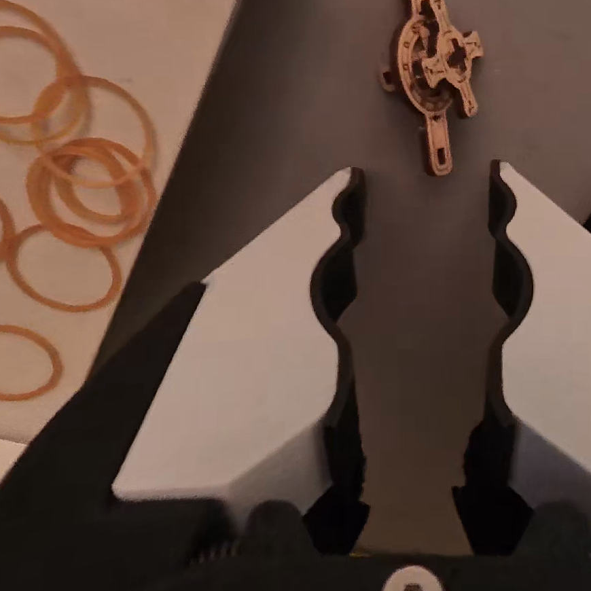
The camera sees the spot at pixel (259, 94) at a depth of 144 mm.
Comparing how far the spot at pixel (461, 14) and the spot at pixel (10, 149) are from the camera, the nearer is the spot at pixel (461, 14).
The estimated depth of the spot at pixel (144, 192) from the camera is 159 mm.
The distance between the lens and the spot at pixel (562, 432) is 66 mm.
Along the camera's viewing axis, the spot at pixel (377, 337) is 185 mm out.
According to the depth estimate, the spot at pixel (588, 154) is 145 mm from the camera.
